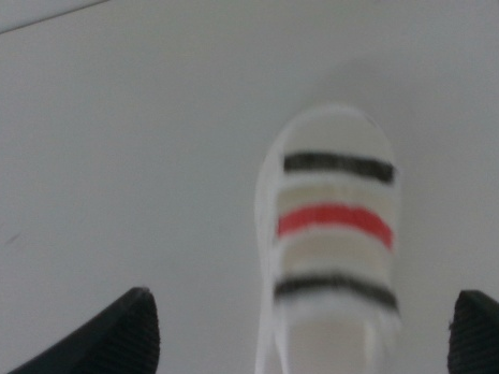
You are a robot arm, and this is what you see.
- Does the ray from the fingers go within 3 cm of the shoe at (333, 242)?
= yes
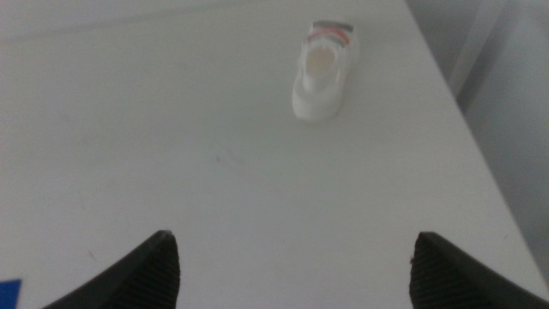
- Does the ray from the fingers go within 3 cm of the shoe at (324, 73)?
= no
